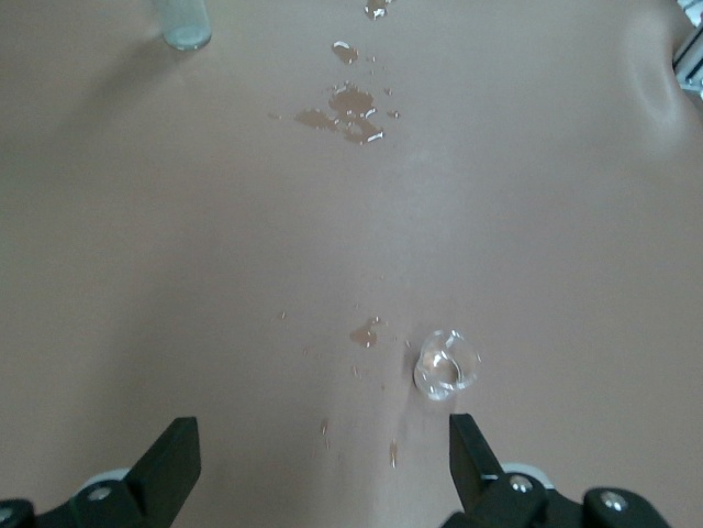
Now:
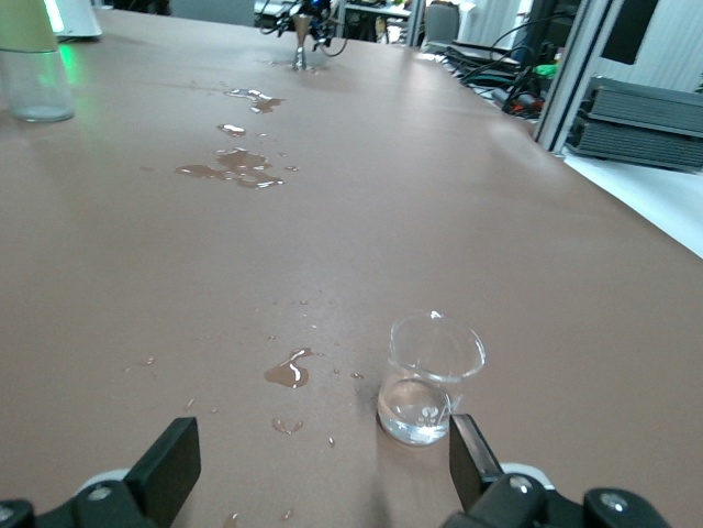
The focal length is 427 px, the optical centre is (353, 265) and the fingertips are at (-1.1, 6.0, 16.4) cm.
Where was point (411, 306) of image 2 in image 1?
[465, 287]
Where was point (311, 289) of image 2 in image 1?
[389, 264]
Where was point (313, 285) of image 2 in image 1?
[391, 260]
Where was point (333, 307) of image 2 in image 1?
[402, 283]
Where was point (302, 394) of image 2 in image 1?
[371, 352]
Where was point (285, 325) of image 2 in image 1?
[367, 296]
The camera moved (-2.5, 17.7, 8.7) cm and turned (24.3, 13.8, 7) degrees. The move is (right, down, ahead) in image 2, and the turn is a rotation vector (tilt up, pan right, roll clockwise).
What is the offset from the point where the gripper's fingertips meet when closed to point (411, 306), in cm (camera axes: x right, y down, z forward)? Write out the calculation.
In image 1: (465, 287)
Lens distortion: small
Without the rotation = (465, 287) rotated by (-24.3, -13.8, -7) degrees = (379, 471)
Disparity in y = 471 - 306 = 165 px
Pixels from centre = 471 - 265 = 206 px
Depth = (focal length × move down - pixels from centre × move ahead) / disparity = (427 × 17.7 - 206 × 8.7) / 165 = (7557.9 - 1792.2) / 165 = 5765.7 / 165 = 34.9 cm
Right of the camera = (x - centre x) × depth / focal length = (411 - 353) × 34.9 / 427 = 4.7 cm
Down from the camera = (y - centre y) × depth / focal length = (306 - 265) × 34.9 / 427 = 3.4 cm
Offset = (right, down, depth) - fingertips = (4.7, 3.4, 34.9) - (-1.1, 6.0, 16.4) = (5.8, -2.6, 18.5) cm
Between the fingers? no
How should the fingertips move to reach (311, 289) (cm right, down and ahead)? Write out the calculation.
In image 1: (389, 264)
Lens distortion: small
Without the rotation = (389, 264) rotated by (-24.3, -13.8, -7) degrees = (294, 460)
Disparity in y = 460 - 289 = 171 px
Pixels from centre = 460 - 265 = 195 px
Depth = (focal length × move down - pixels from centre × move ahead) / disparity = (427 × 17.7 - 195 × 8.7) / 171 = (7557.9 - 1696.5) / 171 = 5861.4 / 171 = 34.3 cm
Right of the camera = (x - centre x) × depth / focal length = (311 - 353) × 34.3 / 427 = -3.4 cm
Down from the camera = (y - centre y) × depth / focal length = (289 - 265) × 34.3 / 427 = 1.9 cm
Offset = (right, down, depth) - fingertips = (-3.4, 1.9, 34.3) - (-1.1, 6.0, 16.4) = (-2.3, -4.1, 17.9) cm
Between the fingers? no
